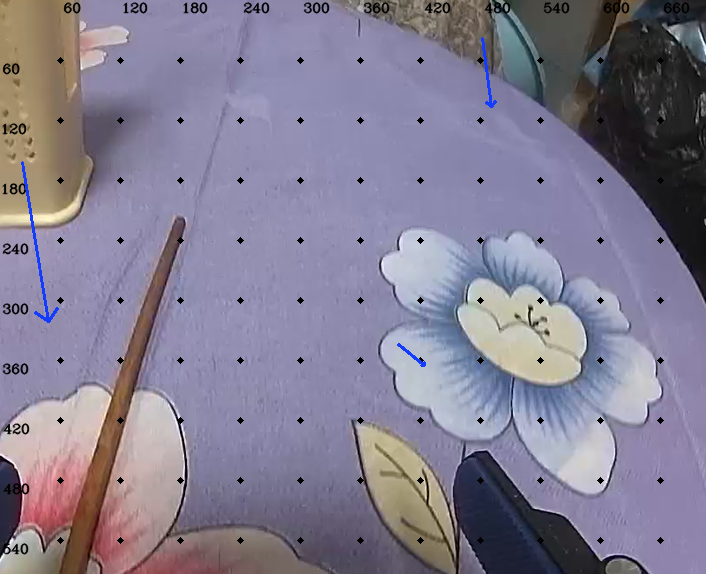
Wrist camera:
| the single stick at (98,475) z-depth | 15 centimetres. |
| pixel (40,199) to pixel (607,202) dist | 34 centimetres. |
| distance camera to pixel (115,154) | 27 centimetres. |
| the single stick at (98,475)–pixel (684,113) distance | 67 centimetres. |
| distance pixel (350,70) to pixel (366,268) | 24 centimetres. |
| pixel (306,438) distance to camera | 18 centimetres. |
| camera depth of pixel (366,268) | 24 centimetres. |
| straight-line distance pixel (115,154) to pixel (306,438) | 20 centimetres. |
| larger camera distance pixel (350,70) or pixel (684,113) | Pixel (684,113). |
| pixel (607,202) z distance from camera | 34 centimetres. |
